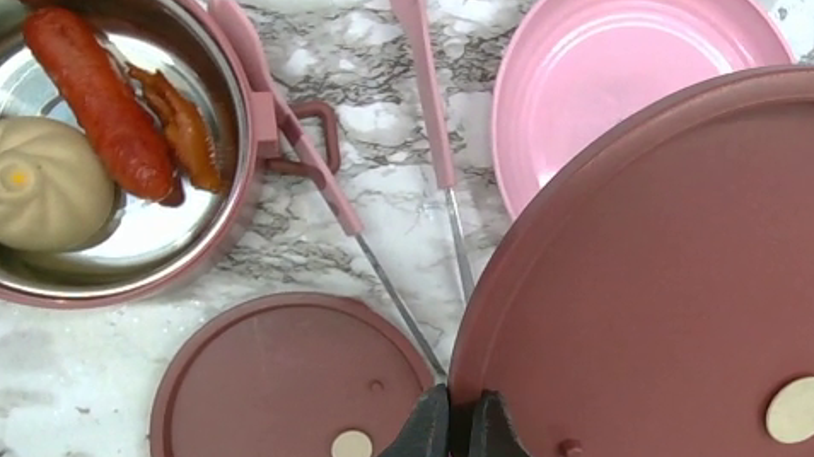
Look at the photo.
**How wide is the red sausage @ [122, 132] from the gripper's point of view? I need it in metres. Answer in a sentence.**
The red sausage @ [122, 132] has a width of 0.03 metres.

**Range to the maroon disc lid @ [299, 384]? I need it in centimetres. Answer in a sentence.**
The maroon disc lid @ [299, 384] sits 35 centimetres from the camera.

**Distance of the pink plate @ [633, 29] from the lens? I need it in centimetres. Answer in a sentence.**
Relative to the camera, the pink plate @ [633, 29] sits at a depth of 39 centimetres.

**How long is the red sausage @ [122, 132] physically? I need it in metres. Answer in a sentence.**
Physically, the red sausage @ [122, 132] is about 0.09 metres in length.

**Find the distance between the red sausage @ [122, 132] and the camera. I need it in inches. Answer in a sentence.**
The distance from the camera to the red sausage @ [122, 132] is 11 inches.

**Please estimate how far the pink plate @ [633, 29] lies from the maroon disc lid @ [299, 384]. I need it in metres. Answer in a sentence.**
The actual distance between the pink plate @ [633, 29] and the maroon disc lid @ [299, 384] is close to 0.28 metres.

